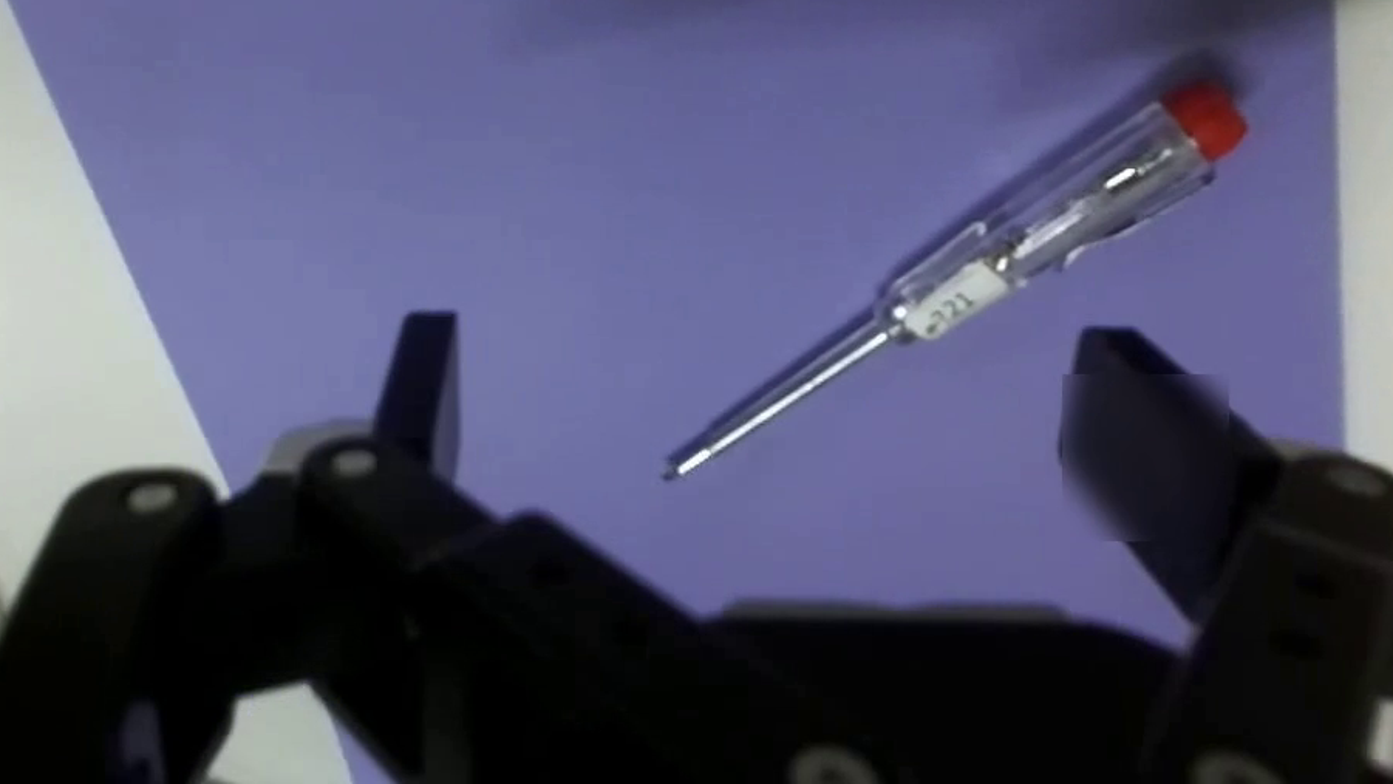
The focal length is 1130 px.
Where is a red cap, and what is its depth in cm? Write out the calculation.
Position in the image: (1205, 119)
Edge pixels: (1185, 86), (1235, 149)
Apparent size = √((1235 − 1185)² + (149 − 86)²) = 80 px
Physical size ≈ 1.4 cm
Depth = focal length × physical size ÷ apparent size = 1130 × 1.4 ÷ 80 = 19.8 cm
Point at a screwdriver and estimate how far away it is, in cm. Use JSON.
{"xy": [954, 299], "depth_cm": 22.7}
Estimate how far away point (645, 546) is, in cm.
28.1
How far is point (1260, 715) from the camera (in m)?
0.075
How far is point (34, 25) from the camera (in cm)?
25.2
